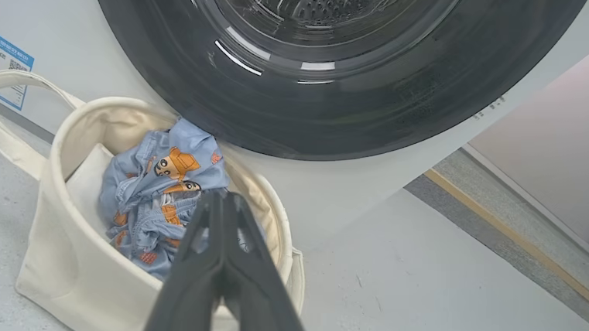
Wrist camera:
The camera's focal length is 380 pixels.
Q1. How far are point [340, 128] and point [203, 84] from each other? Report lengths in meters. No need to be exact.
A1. 0.18 m

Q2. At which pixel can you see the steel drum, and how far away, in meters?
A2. [353, 1], 0.46 m

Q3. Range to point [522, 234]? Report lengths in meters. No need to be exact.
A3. 1.50 m

